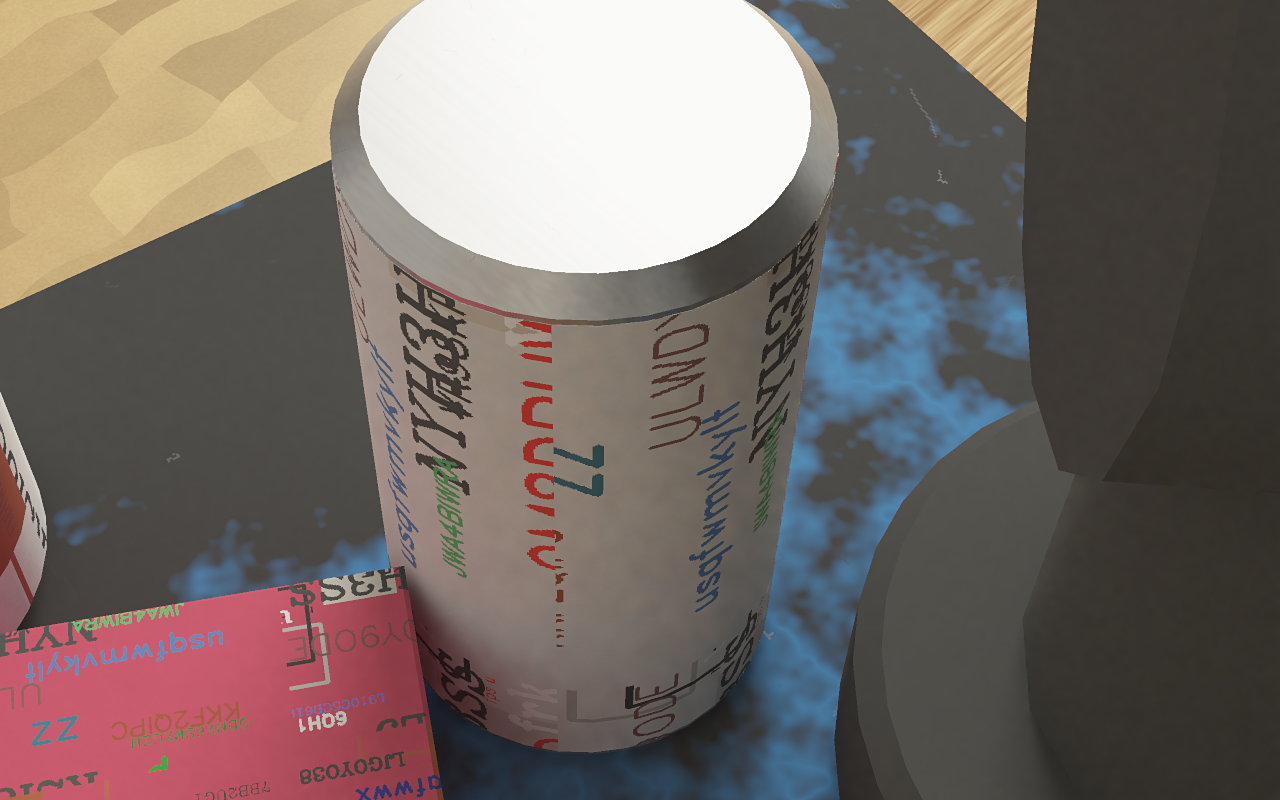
- Compare the can at pixel (x=583, y=343) with point (x=767, y=767): which one is closer to the camera?
Options: the can at pixel (x=583, y=343) | point (x=767, y=767)
- the can at pixel (x=583, y=343)
- Calculate the distance from point (x=1029, y=413) to the can at pixel (x=583, y=343).
Options: 0.121 meters | 0.257 meters | 0.549 meters
- 0.121 meters
- As seen in the photo, which lies farther from the camera: point (x=1210, y=571) or point (x=114, y=61)?
Options: point (x=1210, y=571) | point (x=114, y=61)
- point (x=114, y=61)
- Assess if point (x=1029, y=413) is at a larger distance from the camera than point (x=437, y=504).
Options: Yes | No
- Yes
- Looking at this photo, is point (x=271, y=726) or point (x=254, y=423) farther from where the picture was taken?
Options: point (x=254, y=423) | point (x=271, y=726)
- point (x=254, y=423)
- How long would a straight line from point (x=114, y=61) to point (x=254, y=423) be?
Options: 0.108 meters | 0.208 meters
- 0.108 meters
